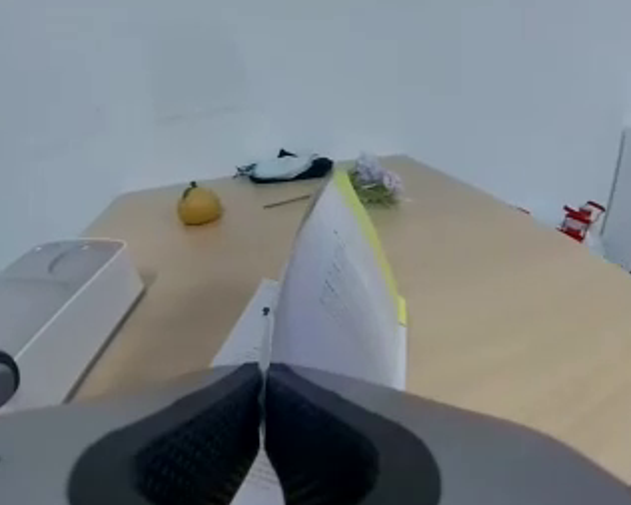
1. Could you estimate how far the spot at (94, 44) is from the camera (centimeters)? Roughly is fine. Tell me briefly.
About 62 cm from the camera.
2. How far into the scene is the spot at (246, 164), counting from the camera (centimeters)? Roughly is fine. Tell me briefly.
Depth: 94 cm.
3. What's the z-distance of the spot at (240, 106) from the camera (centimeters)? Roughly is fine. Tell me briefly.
Close to 84 cm.
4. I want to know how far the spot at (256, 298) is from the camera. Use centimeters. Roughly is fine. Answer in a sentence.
It's roughly 38 cm from the lens.
